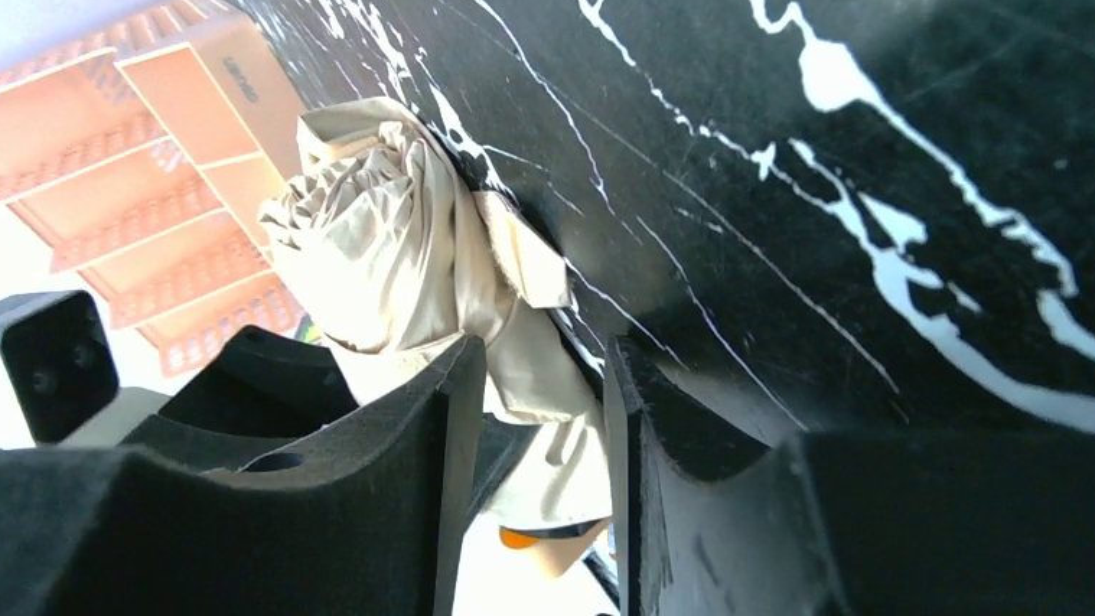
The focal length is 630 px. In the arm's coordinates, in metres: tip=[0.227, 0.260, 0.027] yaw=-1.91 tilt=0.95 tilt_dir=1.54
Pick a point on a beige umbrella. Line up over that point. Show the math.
Beige umbrella: pixel (393, 270)
Where the gripper would land: (596, 311)
Gap right in the picture: about -0.042 m
Gap up in the picture: about -0.002 m
Picture right, in the arm's axes = (cos(yaw), sin(yaw)) = (cos(-1.91), sin(-1.91)) = (-0.333, -0.943)
Picture up, in the arm's axes = (-sin(yaw), cos(yaw)) = (0.943, -0.333)
Move = gap right * picture right + gap up * picture up = -0.042 * (-0.333, -0.943) + (-0.002) * (0.943, -0.333) = (0.012, 0.040) m
New position = tip + move = (0.227, 0.260) + (0.012, 0.040) = (0.239, 0.300) m
Length of the move = sqrt(0.012^2 + 0.040^2) = 0.042 m
Lined up already (within 0.02 m)? 0.042 >= 0.02, so no
